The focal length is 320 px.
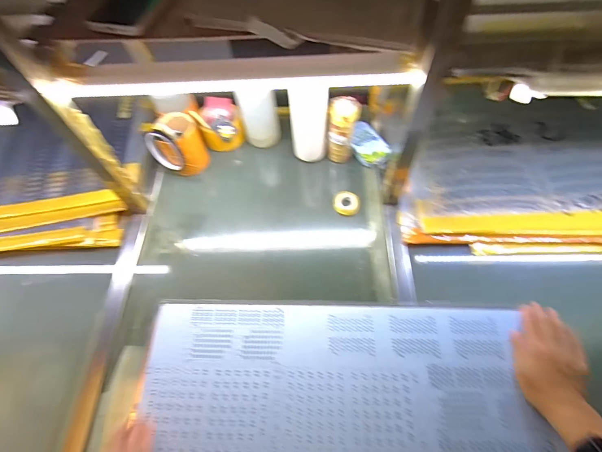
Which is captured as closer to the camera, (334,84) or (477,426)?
(477,426)

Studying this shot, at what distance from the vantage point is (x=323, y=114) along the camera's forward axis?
619mm

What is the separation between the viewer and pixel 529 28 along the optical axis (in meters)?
0.362

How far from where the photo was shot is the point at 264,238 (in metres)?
0.639

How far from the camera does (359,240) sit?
2.022ft

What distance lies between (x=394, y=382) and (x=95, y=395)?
46.2 cm

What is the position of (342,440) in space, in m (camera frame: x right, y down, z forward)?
(0.059, 0.305, 0.461)

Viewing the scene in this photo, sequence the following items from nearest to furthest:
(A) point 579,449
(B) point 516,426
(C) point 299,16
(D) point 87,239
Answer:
(A) point 579,449 → (B) point 516,426 → (C) point 299,16 → (D) point 87,239

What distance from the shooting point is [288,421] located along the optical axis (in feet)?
1.550

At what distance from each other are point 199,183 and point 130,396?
0.430 m

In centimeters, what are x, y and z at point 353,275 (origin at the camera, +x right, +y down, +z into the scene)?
(9.4, 8.8, 58.0)

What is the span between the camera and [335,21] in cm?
51.5

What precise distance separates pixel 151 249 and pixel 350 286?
0.386 meters

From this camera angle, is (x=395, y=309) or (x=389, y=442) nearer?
(x=389, y=442)

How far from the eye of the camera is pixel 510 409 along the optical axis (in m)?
0.471

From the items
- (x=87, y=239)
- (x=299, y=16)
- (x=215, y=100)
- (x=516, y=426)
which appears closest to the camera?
(x=516, y=426)

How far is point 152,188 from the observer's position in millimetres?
688

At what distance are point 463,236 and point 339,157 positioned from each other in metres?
0.289

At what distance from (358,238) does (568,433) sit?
0.391 m

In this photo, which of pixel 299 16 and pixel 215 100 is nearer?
pixel 299 16

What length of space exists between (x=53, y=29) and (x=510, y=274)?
34.56 inches

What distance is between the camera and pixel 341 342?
525 mm

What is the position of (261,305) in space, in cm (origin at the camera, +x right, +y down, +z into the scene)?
(-6.8, 13.7, 55.8)
